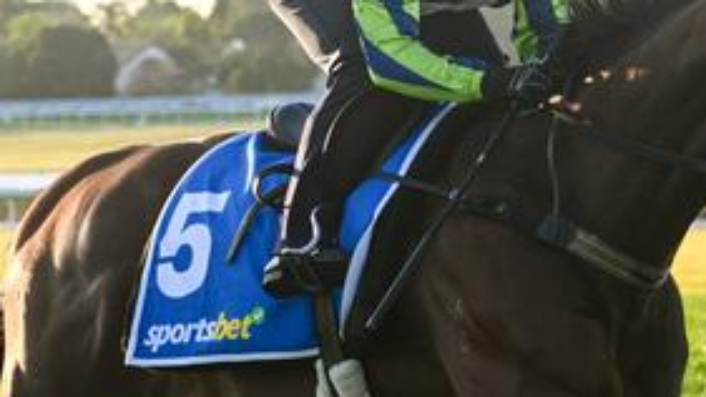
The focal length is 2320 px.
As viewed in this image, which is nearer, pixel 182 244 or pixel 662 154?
pixel 662 154

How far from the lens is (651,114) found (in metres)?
4.17

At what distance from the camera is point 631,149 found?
4.14 meters

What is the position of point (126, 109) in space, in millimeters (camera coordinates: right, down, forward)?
(-5484, -2163, 56365)

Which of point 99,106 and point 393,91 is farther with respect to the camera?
point 99,106

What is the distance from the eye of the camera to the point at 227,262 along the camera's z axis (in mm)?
4710

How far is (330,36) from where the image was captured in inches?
188

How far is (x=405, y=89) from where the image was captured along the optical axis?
4291 millimetres

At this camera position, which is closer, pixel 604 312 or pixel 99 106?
pixel 604 312

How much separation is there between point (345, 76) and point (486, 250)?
57 cm

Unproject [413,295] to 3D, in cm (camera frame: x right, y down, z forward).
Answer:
(11, 18, 431)

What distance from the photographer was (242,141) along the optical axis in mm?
4954

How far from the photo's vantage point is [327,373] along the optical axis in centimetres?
440

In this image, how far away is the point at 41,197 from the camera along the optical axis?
5.42m

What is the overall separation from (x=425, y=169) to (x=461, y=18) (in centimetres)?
36

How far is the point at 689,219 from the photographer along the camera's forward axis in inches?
163

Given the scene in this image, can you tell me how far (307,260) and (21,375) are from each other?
0.96m

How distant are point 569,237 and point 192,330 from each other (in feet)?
3.15

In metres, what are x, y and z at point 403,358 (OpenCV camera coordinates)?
(0.09, 0.30, 4.35)

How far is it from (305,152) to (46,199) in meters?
1.10

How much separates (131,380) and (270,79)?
6687 centimetres

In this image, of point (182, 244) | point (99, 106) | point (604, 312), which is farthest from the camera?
point (99, 106)

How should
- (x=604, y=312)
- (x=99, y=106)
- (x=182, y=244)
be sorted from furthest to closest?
(x=99, y=106) → (x=182, y=244) → (x=604, y=312)
